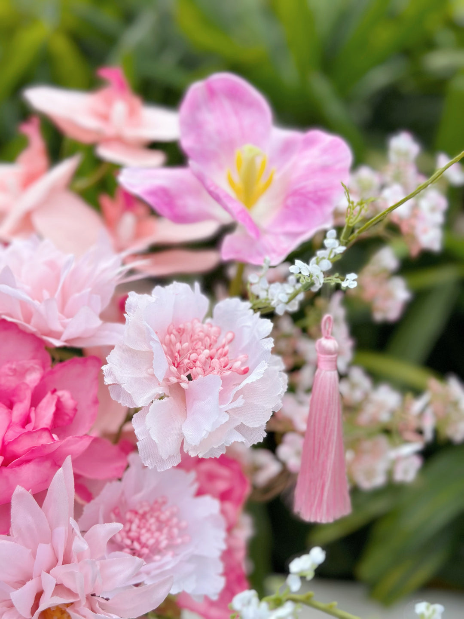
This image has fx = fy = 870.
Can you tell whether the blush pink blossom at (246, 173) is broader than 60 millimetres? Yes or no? yes
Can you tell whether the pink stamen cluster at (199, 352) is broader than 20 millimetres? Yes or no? yes
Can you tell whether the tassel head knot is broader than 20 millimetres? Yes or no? no
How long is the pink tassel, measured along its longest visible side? 82 millimetres, roughly.
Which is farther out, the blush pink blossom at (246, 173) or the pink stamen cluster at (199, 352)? My answer is the blush pink blossom.
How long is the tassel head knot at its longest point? Around 22 millimetres, longest side.
